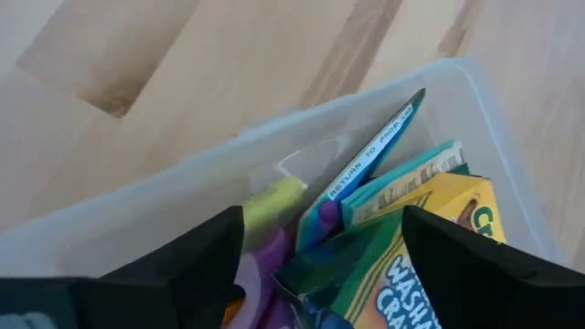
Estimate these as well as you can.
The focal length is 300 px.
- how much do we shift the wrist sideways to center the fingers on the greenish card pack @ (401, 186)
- right: 3.9 centimeters
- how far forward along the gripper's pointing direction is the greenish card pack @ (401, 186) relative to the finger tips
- about 2.9 centimeters
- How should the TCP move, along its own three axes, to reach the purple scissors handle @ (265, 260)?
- left: 2.2 centimeters, down: 2.3 centimeters, forward: 0.3 centimeters
